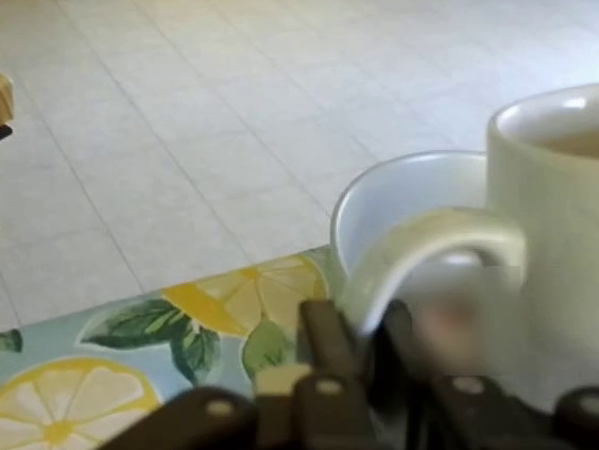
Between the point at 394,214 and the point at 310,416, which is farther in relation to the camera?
the point at 394,214

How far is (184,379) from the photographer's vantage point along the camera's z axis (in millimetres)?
312

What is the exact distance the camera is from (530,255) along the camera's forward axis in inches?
6.22

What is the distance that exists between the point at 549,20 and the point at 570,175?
2786 mm

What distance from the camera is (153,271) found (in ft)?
4.762

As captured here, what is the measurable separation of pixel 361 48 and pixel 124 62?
71.1cm

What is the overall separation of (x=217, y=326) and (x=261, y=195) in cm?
136.7

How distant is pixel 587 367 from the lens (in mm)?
154

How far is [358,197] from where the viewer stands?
32.3 centimetres

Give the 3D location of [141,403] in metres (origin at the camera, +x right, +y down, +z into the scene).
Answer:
(-0.062, 0.070, 0.297)

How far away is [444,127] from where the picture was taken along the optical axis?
2.062m

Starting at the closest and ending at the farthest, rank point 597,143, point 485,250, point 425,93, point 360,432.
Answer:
point 360,432 → point 485,250 → point 597,143 → point 425,93

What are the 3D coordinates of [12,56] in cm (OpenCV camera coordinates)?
(-74.9, -43.8, 198.2)

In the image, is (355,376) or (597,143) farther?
(597,143)

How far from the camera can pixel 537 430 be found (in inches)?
4.60

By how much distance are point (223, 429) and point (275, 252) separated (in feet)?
4.741

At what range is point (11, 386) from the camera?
0.292 meters

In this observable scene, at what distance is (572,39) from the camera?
8.650ft

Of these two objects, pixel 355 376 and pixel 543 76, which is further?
pixel 543 76

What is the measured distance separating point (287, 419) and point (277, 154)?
1.715 meters

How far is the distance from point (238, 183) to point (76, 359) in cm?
142.0

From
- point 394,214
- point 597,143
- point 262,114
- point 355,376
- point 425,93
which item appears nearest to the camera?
point 355,376

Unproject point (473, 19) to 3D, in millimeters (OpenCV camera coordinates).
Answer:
(557, -666, 2652)
